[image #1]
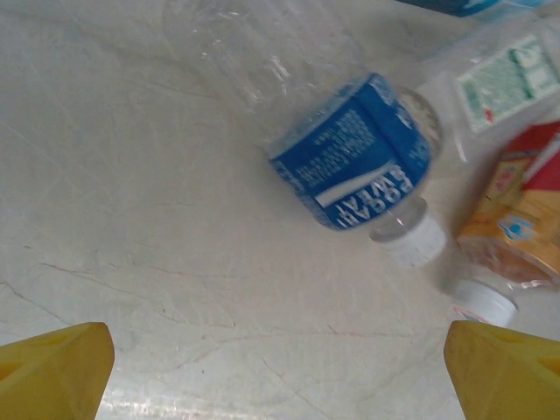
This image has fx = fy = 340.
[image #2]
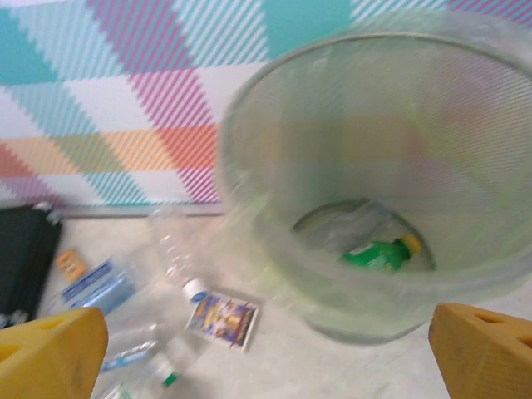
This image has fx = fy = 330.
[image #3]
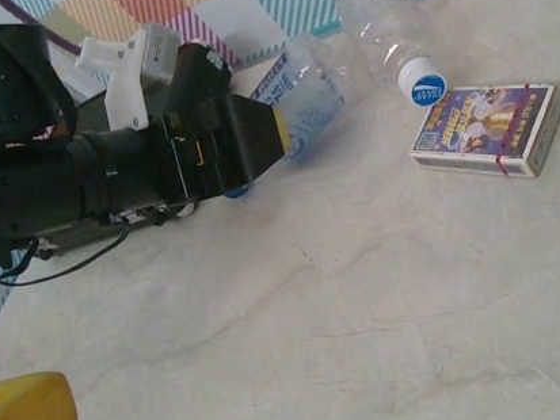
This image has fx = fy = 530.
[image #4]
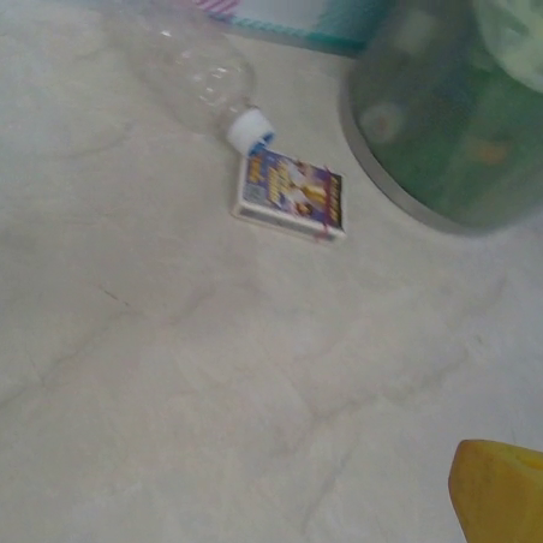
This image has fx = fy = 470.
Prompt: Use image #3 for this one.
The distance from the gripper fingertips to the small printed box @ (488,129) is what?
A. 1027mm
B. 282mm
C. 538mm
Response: B. 282mm

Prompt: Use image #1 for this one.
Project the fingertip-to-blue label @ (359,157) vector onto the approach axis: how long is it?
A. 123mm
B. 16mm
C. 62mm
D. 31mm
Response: C. 62mm

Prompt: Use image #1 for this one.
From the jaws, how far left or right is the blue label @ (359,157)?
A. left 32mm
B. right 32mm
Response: B. right 32mm

